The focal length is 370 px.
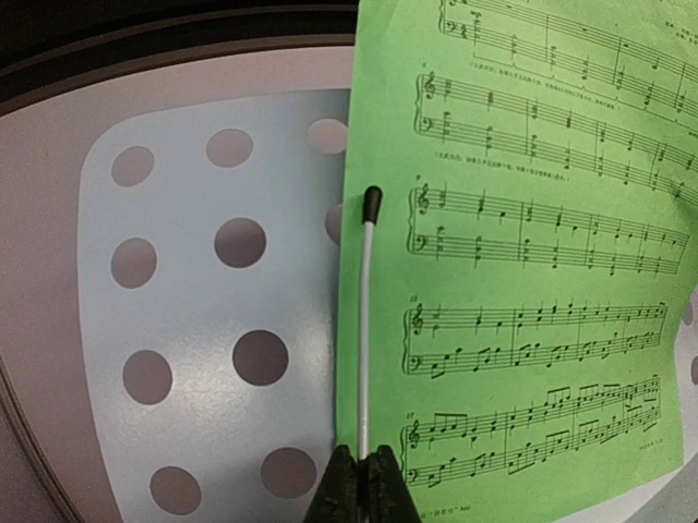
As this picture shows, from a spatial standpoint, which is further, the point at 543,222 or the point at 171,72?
the point at 171,72

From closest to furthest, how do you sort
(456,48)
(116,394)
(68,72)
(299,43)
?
(116,394)
(456,48)
(68,72)
(299,43)

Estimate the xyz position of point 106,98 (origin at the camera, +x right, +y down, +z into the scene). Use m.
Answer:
(-0.390, -0.270, 0.433)

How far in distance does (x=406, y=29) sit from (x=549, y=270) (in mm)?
117

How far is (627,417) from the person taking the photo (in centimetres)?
14.5

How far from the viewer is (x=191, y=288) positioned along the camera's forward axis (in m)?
0.123

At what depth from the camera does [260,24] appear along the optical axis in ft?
6.581

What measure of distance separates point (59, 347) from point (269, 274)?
464 millimetres

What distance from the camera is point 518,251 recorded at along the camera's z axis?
13.9cm

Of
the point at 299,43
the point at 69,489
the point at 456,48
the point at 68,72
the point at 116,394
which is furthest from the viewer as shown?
the point at 299,43

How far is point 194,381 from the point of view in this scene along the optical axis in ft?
0.378

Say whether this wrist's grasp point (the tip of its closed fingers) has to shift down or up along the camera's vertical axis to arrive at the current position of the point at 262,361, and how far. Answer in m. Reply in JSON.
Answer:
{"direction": "up", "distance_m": 0.022}

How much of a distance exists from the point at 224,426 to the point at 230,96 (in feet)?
1.731

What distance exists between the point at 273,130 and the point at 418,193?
70mm

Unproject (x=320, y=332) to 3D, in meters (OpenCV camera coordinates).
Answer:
(-0.014, 0.022, 0.132)

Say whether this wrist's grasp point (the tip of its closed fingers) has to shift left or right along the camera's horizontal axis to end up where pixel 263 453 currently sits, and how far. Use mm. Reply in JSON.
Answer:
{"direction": "left", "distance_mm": 34}

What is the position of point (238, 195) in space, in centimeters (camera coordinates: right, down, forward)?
(-4.7, -3.1, 13.7)

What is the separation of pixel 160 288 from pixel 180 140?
0.212 feet

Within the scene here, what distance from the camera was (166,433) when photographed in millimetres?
107

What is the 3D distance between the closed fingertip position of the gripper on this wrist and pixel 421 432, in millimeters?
36

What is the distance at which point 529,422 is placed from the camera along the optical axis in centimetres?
13.2

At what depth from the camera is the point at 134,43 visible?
5.514ft

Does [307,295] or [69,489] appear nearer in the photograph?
[307,295]

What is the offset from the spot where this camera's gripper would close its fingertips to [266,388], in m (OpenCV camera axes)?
(-0.033, -0.013, 0.028)

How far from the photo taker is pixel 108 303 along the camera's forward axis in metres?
0.112

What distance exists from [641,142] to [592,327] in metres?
0.103

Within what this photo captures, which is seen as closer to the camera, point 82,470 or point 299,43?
point 82,470
